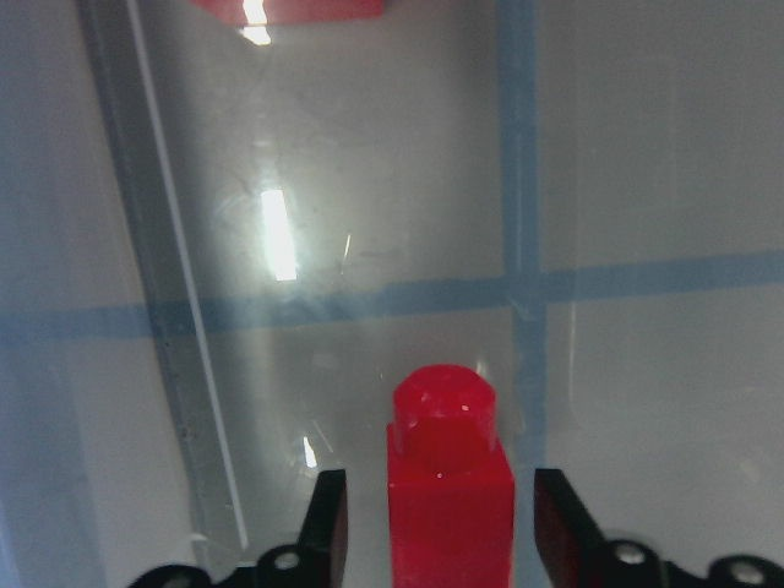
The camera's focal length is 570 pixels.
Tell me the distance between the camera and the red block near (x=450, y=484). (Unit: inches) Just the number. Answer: 5.4
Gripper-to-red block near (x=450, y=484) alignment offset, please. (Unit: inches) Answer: 0.0 to the right and 0.6 up
